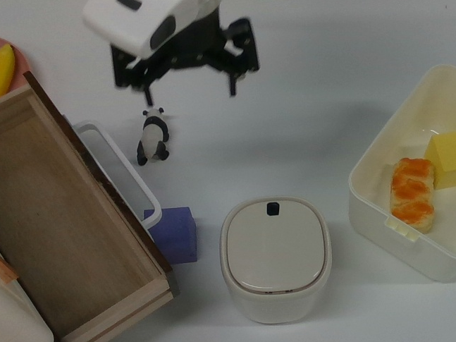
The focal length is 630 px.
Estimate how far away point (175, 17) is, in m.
0.515
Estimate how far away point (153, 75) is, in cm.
63.7
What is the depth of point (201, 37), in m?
0.576
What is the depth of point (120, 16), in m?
0.502
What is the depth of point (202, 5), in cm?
53.0
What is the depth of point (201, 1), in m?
0.525
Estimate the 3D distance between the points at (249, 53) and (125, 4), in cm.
16.8
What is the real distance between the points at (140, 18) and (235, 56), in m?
0.185
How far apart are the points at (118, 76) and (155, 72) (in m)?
0.038
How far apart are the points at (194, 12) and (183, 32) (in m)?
0.039
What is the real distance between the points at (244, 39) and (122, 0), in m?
0.148
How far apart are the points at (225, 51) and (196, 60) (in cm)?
4.7
